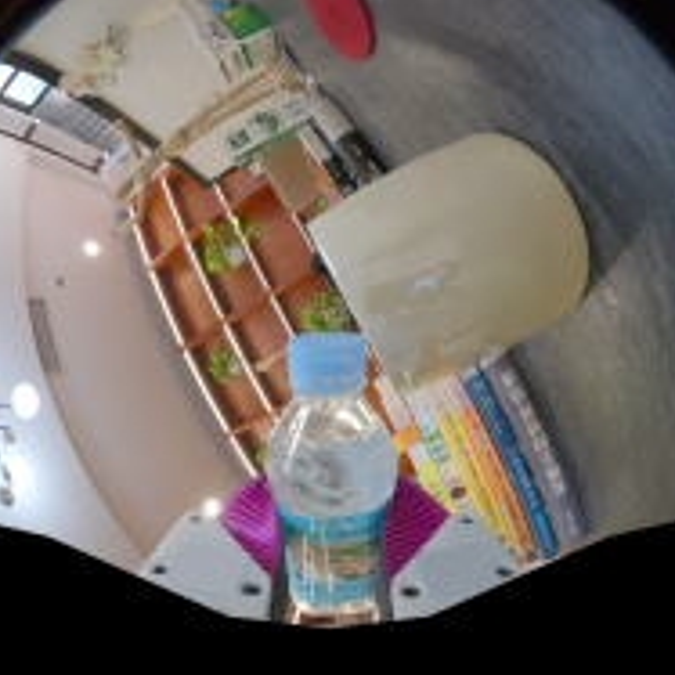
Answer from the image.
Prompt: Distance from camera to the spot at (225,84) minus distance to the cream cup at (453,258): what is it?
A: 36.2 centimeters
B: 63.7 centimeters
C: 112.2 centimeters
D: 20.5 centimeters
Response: B

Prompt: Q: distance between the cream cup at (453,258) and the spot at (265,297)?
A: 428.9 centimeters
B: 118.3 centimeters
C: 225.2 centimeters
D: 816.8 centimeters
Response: C

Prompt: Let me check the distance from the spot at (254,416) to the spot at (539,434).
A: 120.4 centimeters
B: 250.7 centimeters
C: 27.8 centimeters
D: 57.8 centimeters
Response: B

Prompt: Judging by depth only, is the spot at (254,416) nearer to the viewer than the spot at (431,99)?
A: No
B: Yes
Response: A

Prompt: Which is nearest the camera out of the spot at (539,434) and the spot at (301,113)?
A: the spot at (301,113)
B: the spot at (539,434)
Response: B

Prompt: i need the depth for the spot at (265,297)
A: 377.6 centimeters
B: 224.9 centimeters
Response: B

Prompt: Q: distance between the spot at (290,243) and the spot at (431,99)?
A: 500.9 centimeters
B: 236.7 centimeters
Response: B

